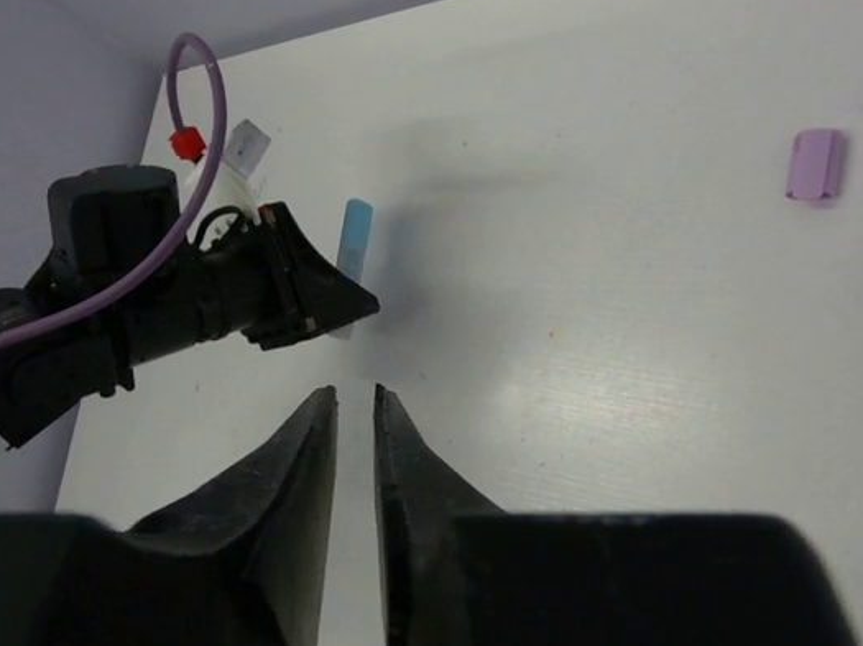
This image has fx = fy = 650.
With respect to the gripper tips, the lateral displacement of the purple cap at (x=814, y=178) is 251 mm right.
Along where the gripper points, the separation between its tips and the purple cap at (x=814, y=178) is 216 mm.
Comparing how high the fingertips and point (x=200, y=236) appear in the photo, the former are lower.
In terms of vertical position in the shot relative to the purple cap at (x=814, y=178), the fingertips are further down.
